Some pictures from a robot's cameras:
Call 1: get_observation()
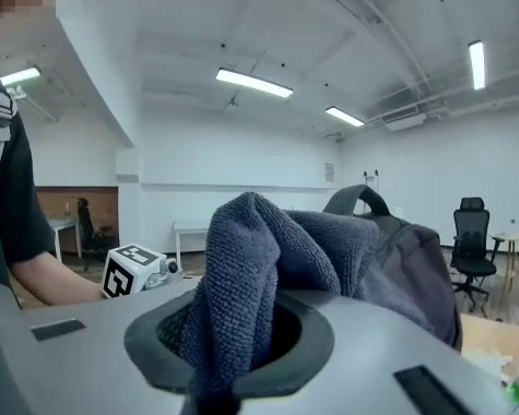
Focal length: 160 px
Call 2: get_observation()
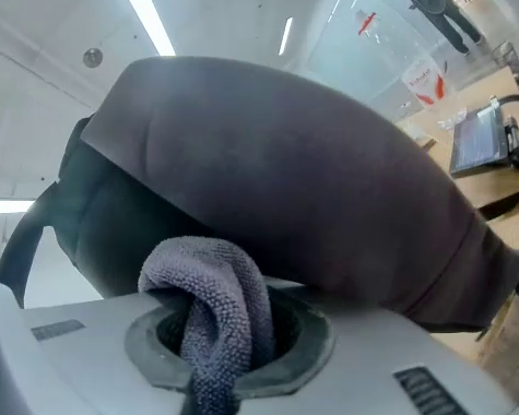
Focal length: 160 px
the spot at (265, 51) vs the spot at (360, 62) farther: spot at (265, 51)
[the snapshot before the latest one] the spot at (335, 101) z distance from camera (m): 3.3
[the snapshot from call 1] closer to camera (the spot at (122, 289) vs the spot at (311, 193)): spot at (122, 289)
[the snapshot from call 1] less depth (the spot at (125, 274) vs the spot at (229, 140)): spot at (125, 274)
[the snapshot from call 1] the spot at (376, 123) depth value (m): 3.9
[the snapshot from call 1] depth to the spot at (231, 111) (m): 3.4
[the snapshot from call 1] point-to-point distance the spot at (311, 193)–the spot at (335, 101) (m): 2.5
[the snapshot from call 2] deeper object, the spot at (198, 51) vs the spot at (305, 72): spot at (305, 72)
